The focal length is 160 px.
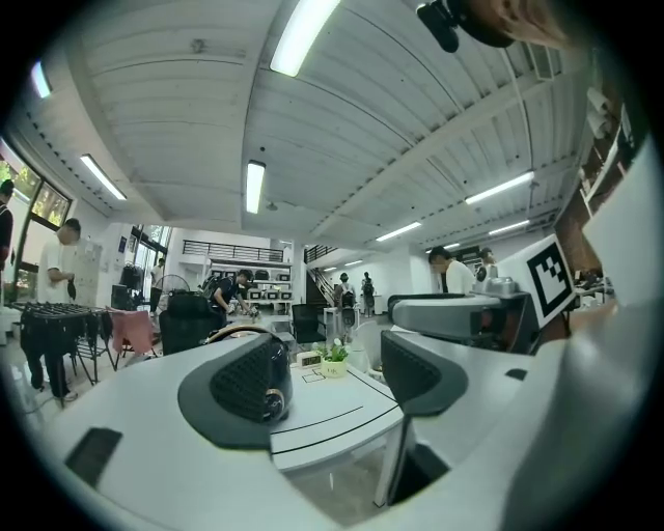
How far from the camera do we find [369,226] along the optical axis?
3.96 metres

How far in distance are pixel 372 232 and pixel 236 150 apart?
3.80 m

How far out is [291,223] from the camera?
146.12 inches

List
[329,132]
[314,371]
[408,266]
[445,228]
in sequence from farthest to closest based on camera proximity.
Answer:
[408,266], [445,228], [329,132], [314,371]

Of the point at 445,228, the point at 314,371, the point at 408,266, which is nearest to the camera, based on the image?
the point at 314,371

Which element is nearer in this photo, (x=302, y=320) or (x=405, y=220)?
(x=302, y=320)

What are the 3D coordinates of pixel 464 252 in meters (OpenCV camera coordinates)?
(5.066, -0.274, 4.893)

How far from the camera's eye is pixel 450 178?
205.1cm

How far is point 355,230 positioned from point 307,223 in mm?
1324

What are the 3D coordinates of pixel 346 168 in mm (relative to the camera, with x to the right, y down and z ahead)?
(215, -1303, 2042)

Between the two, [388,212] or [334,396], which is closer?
[334,396]

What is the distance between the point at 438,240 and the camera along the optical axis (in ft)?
15.84

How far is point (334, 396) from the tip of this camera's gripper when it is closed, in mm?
617

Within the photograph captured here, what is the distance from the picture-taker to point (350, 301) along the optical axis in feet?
10.60

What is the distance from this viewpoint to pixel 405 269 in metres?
4.83

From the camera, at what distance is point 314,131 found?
1.43m

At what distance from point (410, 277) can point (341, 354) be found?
474.5 centimetres

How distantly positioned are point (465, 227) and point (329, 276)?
520.0 cm

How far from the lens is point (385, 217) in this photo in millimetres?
3461

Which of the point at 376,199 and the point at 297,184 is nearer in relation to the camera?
the point at 297,184

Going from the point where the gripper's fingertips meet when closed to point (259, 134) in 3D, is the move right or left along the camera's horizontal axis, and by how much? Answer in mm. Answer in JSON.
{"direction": "left", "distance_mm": 800}

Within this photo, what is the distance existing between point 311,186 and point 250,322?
2.48 meters

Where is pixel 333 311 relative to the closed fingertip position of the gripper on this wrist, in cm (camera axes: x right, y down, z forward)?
(5.7, 124.7, 368.3)

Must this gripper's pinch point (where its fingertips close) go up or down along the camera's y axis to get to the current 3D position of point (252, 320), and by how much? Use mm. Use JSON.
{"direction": "down", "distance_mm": 995}

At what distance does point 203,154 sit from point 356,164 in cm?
203.9

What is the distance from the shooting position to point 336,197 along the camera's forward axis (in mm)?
2749

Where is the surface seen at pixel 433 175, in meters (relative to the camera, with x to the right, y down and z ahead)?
(1.619, -1.334, 2.047)
